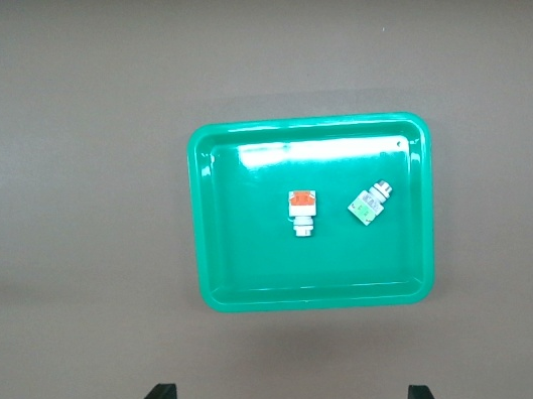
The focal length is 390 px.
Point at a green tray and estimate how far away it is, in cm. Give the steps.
Pixel: (245, 165)
Endpoints: (193, 220), (431, 206)
Span in pixels = sqrt((431 - 193)**2 + (220 - 206)**2) = 238 px
Actual span ~ 33.0 cm
Distance from the camera = focal length * actual span / span in pixels = 390 * 33.0 / 238 = 54.1 cm
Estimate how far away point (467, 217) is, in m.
0.564
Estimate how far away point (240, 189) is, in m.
0.567
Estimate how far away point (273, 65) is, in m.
0.544
